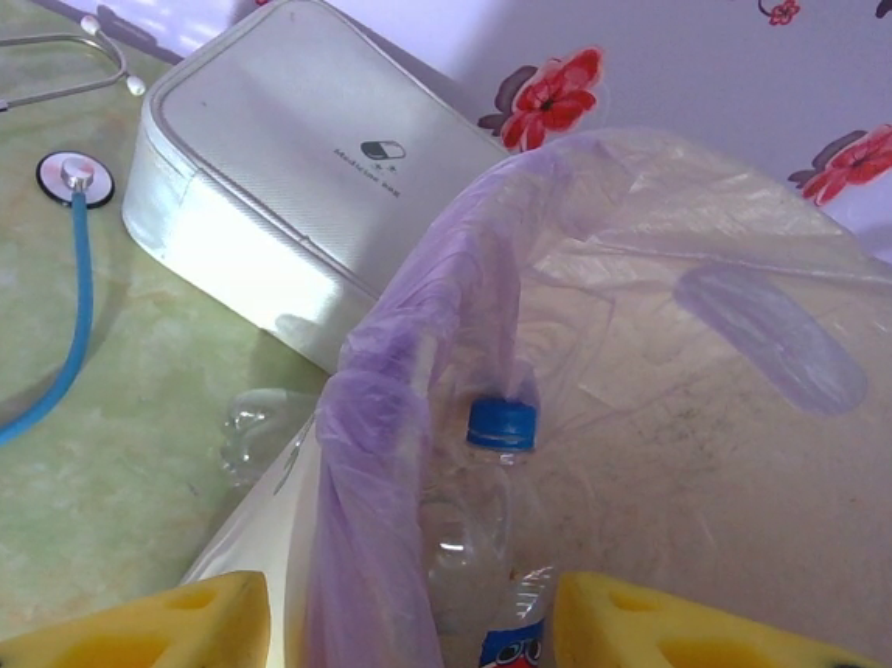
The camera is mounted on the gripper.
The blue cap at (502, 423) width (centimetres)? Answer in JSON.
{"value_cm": 3.1}
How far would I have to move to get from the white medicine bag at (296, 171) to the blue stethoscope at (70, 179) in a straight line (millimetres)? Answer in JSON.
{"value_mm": 149}
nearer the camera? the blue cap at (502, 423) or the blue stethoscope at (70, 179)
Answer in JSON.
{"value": "blue cap"}
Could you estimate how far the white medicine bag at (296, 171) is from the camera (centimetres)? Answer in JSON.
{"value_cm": 38.0}
